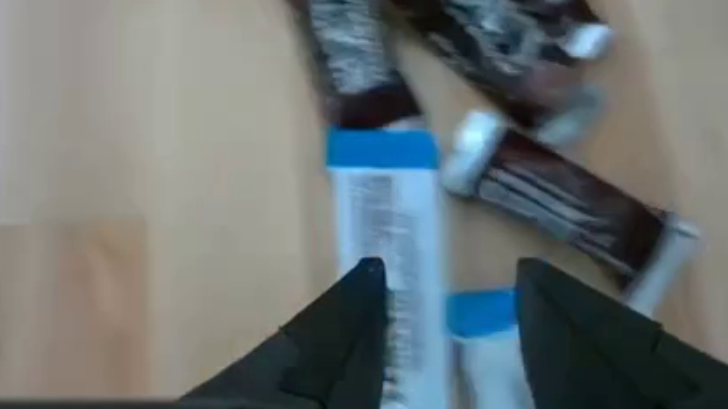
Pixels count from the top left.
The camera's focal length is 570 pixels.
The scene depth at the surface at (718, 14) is two hundred three millimetres.
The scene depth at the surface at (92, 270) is one hundred sixty-two millimetres.
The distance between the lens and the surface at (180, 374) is one hundred fifty-nine millimetres.
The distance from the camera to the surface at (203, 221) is one hundred sixty-eight millimetres.
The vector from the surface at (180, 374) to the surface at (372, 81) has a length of ninety-nine millimetres.
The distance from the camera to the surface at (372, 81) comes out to one hundred seventy-two millimetres.
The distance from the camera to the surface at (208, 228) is one hundred sixty-eight millimetres.
